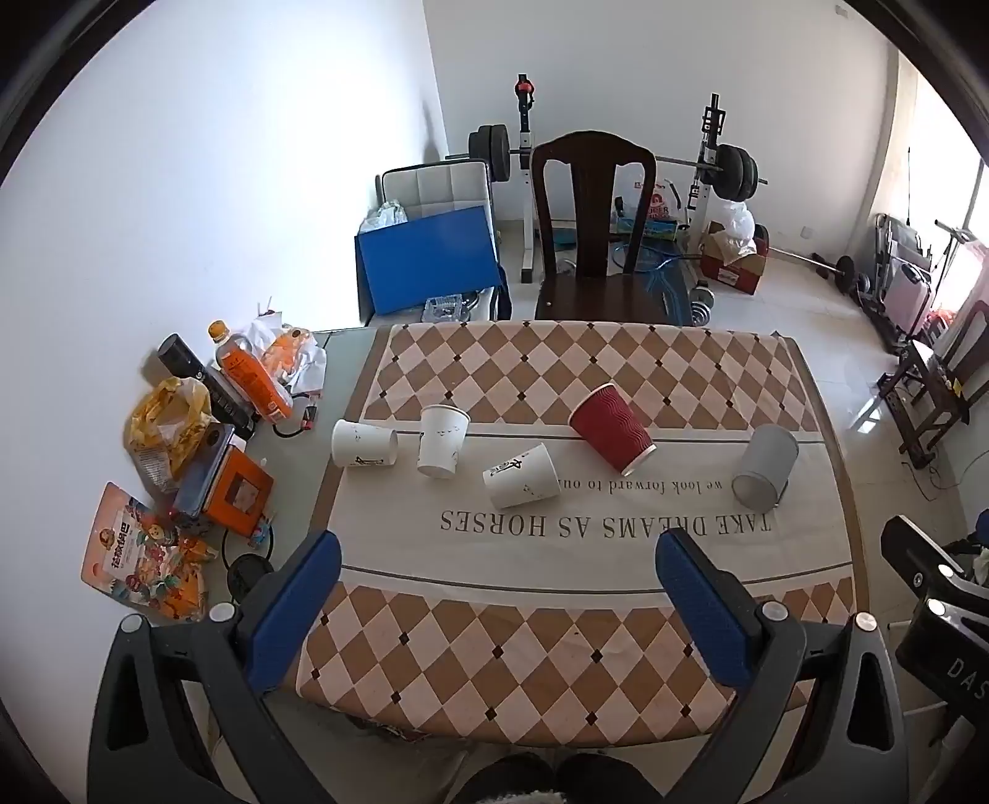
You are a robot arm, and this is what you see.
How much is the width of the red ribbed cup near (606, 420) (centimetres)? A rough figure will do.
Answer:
around 7 cm
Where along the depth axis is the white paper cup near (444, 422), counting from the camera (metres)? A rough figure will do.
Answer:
around 0.53 m
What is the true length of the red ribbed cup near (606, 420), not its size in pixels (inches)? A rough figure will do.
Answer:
around 4 in
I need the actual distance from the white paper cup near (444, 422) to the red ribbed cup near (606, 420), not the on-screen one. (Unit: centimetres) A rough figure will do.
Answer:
around 22 cm
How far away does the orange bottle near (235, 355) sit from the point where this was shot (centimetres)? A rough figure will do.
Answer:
around 50 cm
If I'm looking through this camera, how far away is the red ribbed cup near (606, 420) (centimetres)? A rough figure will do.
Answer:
around 50 cm
